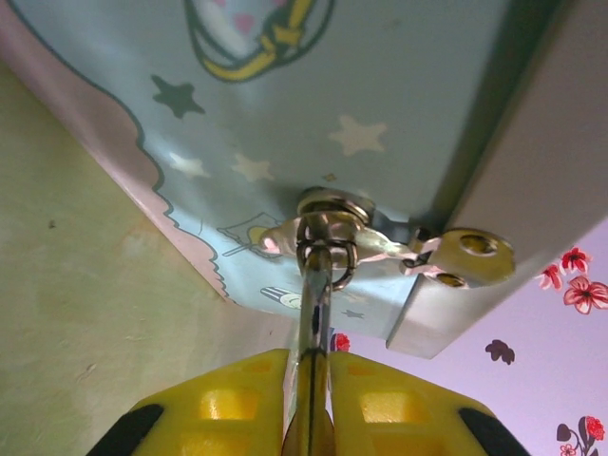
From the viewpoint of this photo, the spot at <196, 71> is 1.8 in away.
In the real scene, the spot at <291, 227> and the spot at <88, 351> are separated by 1.8 in, point to point.
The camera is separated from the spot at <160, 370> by 3.9 in.
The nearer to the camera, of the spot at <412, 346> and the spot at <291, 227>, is the spot at <291, 227>.
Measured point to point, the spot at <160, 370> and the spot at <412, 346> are 3.0 in apart.
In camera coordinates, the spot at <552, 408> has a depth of 21.2 in.
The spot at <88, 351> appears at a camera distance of 2.8 in.
